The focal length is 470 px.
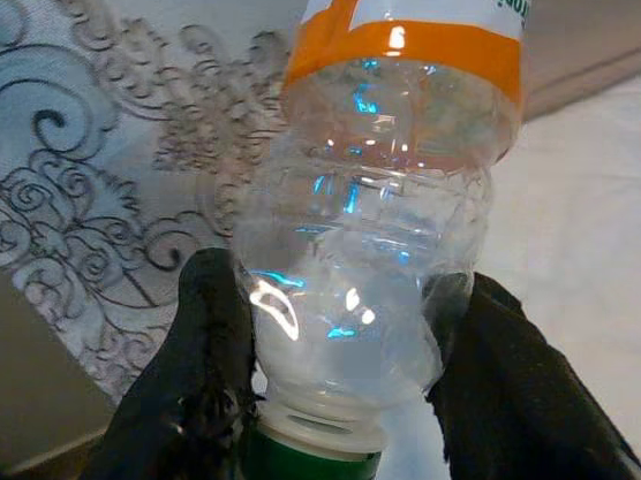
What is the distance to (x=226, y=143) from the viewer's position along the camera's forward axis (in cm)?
25.5

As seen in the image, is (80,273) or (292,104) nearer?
(292,104)

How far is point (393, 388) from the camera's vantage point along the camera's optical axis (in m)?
0.074

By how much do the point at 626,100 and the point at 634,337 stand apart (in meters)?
0.215

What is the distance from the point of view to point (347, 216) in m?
0.074

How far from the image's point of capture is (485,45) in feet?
0.240

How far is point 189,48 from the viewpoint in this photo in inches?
10.53

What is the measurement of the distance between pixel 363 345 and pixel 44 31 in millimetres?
200

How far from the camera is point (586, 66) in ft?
1.306

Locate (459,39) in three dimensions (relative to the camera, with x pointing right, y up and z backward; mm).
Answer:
(21, 30, -72)

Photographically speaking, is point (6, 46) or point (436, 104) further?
point (6, 46)

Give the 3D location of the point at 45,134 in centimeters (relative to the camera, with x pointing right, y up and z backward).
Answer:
(-12.1, 4.7, -20.3)

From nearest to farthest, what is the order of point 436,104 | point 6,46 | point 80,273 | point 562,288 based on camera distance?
point 436,104 < point 6,46 < point 80,273 < point 562,288

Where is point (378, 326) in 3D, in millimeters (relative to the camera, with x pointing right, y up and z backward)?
(9, -13, -72)

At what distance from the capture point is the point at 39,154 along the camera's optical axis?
20.5 cm

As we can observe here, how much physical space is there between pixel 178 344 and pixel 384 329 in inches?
1.22

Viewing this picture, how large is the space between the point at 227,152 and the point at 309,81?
18.2 cm

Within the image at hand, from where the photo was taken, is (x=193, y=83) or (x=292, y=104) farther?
(x=193, y=83)

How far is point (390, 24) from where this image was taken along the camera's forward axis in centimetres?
7.1

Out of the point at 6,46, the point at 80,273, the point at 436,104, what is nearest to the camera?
the point at 436,104

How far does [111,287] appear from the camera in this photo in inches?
9.20

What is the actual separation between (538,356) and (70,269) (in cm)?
22.1
